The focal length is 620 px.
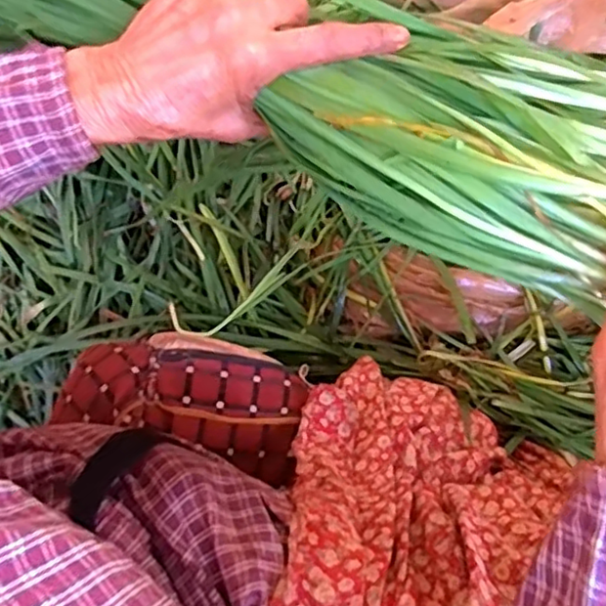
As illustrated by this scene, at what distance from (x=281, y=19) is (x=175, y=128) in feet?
0.26

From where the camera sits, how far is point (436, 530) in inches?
15.78

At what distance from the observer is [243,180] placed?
702 millimetres

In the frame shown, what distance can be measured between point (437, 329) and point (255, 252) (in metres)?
0.22

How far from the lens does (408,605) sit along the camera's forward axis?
0.34 m

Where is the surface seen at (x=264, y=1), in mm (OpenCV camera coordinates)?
(-20, -155, 312)

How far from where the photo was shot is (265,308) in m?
0.71

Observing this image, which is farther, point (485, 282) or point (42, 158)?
point (485, 282)

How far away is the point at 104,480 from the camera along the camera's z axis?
0.39 metres

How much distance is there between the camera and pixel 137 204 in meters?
0.70

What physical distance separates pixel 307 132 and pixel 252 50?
0.157ft

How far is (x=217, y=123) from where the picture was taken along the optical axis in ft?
1.11

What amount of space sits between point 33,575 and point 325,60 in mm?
249

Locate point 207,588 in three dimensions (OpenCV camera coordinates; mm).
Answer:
(-48, 149, 354)

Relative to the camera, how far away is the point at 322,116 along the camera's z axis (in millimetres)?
307

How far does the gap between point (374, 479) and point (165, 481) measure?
166 millimetres

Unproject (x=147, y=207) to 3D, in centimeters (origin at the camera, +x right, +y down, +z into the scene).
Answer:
(-16.7, -10.7, 69.9)

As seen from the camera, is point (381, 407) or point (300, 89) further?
point (381, 407)

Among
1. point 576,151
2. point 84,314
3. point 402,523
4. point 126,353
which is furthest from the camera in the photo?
point 84,314

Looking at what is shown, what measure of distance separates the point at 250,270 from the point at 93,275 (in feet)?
0.54

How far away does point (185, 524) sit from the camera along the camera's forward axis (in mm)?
370

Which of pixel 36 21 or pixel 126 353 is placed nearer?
pixel 36 21

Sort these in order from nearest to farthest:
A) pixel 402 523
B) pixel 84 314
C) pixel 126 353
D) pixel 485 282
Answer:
1. pixel 402 523
2. pixel 126 353
3. pixel 485 282
4. pixel 84 314
